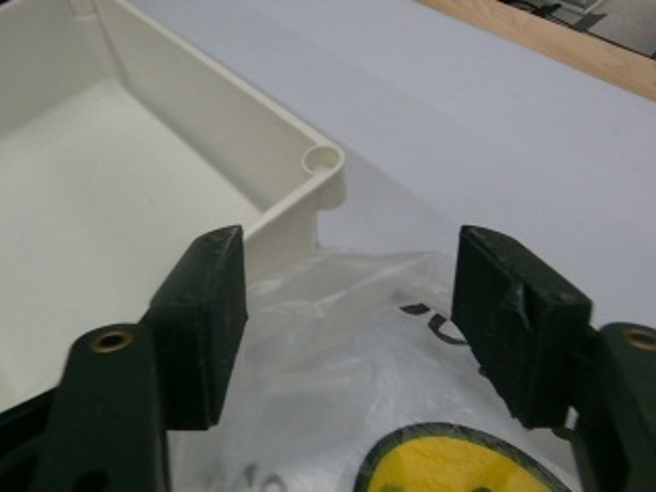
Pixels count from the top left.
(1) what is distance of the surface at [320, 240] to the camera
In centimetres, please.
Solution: About 27.0cm.
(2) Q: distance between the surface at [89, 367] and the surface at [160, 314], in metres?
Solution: About 0.013m.
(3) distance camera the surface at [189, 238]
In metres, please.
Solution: About 0.277m.
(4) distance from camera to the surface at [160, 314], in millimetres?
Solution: About 71mm.
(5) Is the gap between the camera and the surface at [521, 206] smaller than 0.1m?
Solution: No.
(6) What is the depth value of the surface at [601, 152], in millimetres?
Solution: About 279mm.
